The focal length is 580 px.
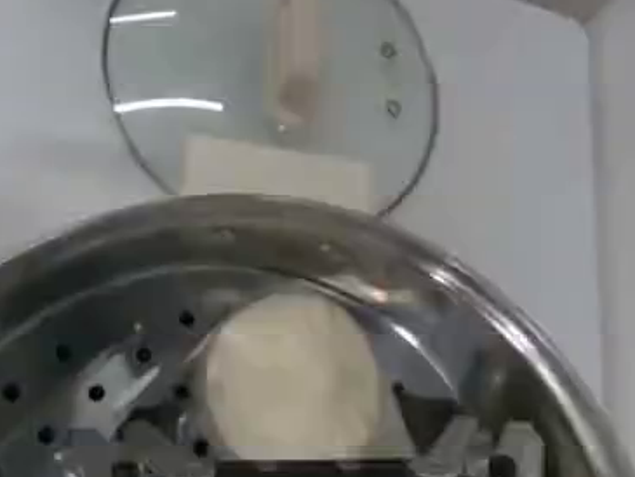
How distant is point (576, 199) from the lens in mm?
548

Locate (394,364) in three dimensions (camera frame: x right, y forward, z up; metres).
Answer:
(0.034, 0.257, -0.056)

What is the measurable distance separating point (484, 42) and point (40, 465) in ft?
1.711

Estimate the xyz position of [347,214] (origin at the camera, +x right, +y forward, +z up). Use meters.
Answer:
(0.010, 0.211, 0.008)

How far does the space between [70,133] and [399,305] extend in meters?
0.294

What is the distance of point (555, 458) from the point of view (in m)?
0.233

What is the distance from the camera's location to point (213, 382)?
0.200 metres

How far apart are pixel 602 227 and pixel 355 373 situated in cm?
41.5

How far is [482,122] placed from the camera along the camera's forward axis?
53.7 centimetres

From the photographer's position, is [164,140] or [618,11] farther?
[618,11]

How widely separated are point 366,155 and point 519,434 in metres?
0.347

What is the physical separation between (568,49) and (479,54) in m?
0.109

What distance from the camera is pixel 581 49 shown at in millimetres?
613

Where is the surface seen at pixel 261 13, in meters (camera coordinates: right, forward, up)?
(-0.048, 0.498, 0.190)

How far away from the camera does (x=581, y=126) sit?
0.580 m

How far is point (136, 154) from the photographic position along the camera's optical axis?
419mm

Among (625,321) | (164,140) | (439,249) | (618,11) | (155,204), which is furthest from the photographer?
(618,11)

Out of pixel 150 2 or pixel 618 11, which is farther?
pixel 618 11

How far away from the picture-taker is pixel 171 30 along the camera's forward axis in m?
0.467

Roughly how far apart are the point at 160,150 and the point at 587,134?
0.405 meters

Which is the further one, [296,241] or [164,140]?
[164,140]

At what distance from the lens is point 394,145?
491 millimetres

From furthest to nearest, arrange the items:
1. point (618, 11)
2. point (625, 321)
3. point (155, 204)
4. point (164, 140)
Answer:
point (618, 11)
point (625, 321)
point (164, 140)
point (155, 204)
